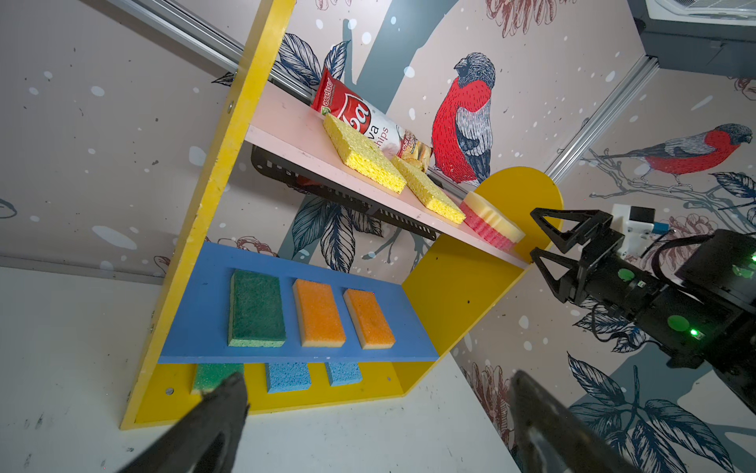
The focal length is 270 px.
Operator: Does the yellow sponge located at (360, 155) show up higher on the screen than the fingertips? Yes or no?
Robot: Yes.
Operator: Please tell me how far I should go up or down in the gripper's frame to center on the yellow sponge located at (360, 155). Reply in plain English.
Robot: Nudge it 0.032 meters up.
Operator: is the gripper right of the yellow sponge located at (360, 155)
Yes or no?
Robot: Yes.
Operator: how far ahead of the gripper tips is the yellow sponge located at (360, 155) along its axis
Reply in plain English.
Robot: 0.205 meters in the pointing direction.
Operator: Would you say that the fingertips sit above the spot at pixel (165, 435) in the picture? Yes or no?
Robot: Yes.
